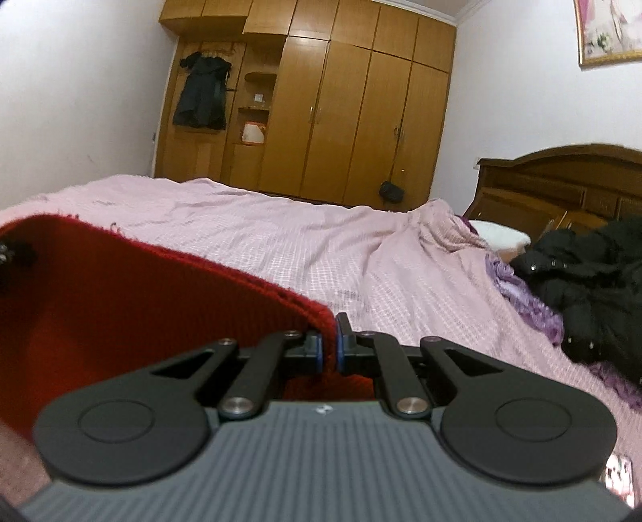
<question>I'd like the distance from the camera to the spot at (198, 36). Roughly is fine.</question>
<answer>2.7 m</answer>
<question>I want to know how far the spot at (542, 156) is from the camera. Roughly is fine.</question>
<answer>1.2 m</answer>
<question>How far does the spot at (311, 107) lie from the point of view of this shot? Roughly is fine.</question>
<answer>2.5 m</answer>
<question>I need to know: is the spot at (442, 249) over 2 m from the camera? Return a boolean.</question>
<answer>false</answer>
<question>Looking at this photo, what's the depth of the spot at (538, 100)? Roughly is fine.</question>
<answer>1.2 m</answer>
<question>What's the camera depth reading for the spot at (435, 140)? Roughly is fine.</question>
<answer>2.7 m</answer>
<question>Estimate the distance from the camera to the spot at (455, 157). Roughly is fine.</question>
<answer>2.4 m</answer>
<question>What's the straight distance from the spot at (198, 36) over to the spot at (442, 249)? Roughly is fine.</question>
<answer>3.6 m</answer>
